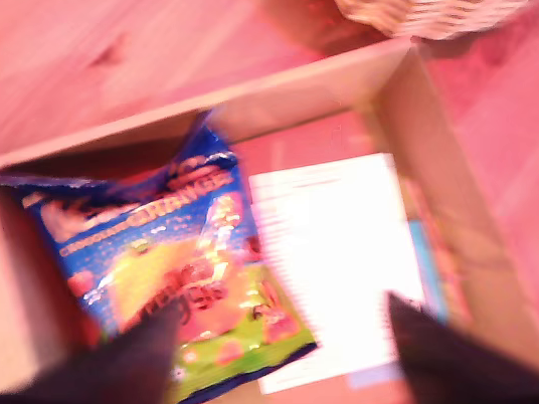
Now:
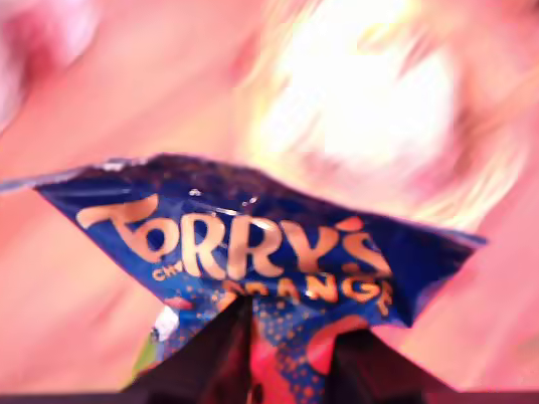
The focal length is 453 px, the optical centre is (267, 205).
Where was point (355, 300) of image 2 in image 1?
moved
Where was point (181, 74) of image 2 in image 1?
out of view
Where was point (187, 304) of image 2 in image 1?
moved
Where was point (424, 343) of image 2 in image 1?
[517, 122]
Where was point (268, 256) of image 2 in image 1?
moved
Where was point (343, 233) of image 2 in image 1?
moved
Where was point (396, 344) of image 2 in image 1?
[483, 124]
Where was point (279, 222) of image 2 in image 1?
moved
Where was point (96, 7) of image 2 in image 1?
out of view
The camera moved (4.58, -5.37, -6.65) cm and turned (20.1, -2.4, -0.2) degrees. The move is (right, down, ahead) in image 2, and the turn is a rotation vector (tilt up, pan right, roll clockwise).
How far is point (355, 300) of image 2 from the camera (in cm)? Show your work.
Match in image 1: it moved, so can't triangulate
Estimated depth ≈ 9.8 cm
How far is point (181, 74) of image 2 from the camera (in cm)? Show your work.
Match in image 1: out of view, so can't triangulate
Estimated depth ≈ 46.6 cm
